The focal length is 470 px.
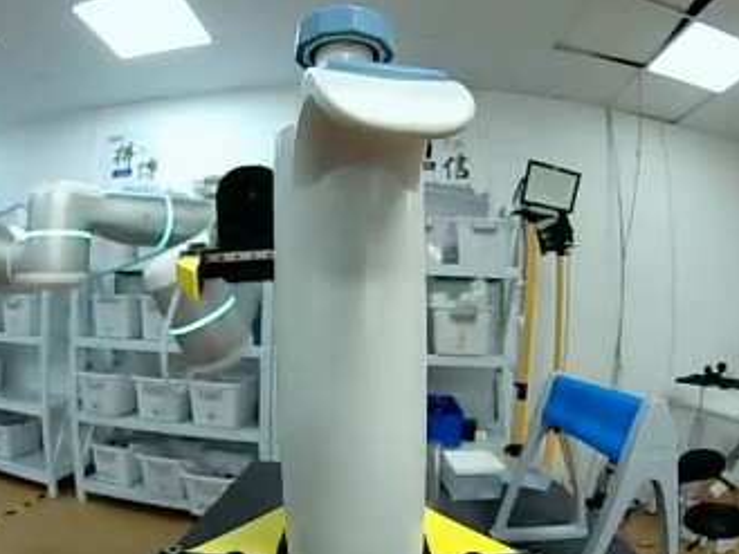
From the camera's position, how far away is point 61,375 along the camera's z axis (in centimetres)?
259.9

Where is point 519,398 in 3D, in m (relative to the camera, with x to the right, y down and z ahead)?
(0.683, 0.533, 2.015)

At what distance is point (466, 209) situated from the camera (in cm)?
276.5

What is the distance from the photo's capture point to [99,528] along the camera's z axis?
1870mm

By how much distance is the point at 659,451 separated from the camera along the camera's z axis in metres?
0.367

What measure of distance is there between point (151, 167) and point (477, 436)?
259.8 centimetres

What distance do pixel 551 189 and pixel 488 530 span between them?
5.474 ft

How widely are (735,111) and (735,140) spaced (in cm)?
51.5

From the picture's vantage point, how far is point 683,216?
108.29 inches

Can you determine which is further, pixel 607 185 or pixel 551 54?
pixel 607 185

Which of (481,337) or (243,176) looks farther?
(481,337)

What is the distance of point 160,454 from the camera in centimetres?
230.7

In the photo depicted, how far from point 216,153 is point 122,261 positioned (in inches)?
38.18

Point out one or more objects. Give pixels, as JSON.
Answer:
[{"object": "pipette", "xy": [353, 467]}]

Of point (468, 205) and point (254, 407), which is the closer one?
point (254, 407)

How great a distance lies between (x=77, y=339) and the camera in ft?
7.345

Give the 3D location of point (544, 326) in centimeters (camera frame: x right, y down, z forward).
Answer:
(102.7, 26.9, 263.8)

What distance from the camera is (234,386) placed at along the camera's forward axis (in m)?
2.181
